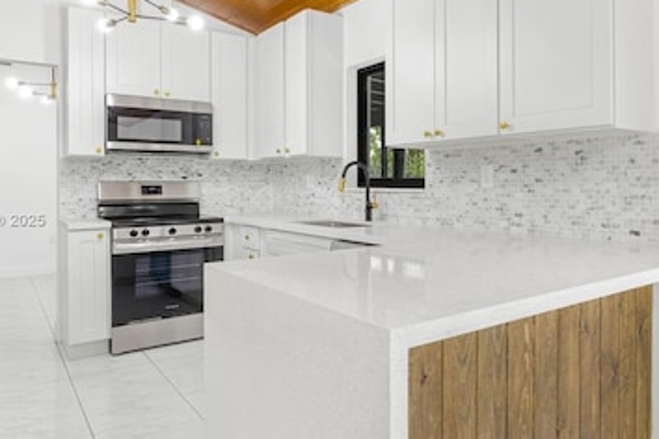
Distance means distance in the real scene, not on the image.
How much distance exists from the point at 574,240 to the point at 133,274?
290cm

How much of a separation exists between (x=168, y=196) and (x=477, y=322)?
3935 millimetres

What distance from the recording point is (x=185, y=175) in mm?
4727

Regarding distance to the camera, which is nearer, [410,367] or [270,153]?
[410,367]

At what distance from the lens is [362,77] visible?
156 inches

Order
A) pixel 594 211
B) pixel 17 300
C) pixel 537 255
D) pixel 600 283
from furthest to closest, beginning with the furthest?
pixel 17 300 → pixel 594 211 → pixel 537 255 → pixel 600 283

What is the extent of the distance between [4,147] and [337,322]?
732 centimetres

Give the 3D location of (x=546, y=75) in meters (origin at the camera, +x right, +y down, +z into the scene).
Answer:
(0.82, -0.55, 1.97)

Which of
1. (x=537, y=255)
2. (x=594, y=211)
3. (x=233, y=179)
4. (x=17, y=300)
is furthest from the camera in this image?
(x=17, y=300)

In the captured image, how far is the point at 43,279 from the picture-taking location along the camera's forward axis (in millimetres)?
7061

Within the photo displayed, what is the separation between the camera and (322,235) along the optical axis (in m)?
3.02

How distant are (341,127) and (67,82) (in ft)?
6.10

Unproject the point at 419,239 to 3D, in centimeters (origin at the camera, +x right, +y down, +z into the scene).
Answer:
(43, 9, 250)

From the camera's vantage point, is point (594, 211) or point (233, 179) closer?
point (594, 211)

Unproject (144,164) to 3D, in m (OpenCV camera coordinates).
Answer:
(-1.42, -0.43, 4.55)

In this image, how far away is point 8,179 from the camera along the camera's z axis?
7.22m

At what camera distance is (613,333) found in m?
1.84

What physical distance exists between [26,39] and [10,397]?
8.53 ft

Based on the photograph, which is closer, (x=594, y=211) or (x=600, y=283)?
(x=600, y=283)

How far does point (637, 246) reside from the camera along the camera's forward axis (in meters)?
1.92

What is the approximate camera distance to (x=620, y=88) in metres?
1.80

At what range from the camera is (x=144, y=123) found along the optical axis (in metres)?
4.15

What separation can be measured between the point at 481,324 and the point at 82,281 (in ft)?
10.9
